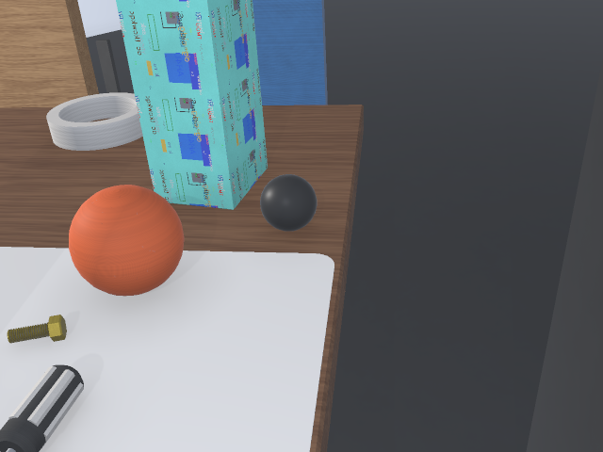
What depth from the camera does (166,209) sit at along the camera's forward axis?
358mm

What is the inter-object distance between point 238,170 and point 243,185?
16mm

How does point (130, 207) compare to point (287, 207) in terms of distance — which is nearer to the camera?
point (130, 207)

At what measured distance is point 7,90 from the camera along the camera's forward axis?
4.687 ft

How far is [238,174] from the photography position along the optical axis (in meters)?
0.467

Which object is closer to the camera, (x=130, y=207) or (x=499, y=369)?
(x=130, y=207)

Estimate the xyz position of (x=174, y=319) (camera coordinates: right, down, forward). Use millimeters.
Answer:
(-73, 54, 354)

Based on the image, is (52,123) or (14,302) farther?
(52,123)

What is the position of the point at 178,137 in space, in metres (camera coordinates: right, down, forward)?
(-0.090, -0.064, 0.447)

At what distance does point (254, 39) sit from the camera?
0.469m

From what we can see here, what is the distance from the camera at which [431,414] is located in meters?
1.094

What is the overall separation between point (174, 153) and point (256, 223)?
0.266 ft

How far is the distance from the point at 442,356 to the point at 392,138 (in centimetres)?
112.0

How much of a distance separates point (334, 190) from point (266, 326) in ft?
0.556

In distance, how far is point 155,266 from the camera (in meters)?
0.348

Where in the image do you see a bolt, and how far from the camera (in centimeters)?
[40,331], 33.9 centimeters

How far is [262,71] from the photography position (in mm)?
2331

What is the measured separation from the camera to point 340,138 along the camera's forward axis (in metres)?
0.574
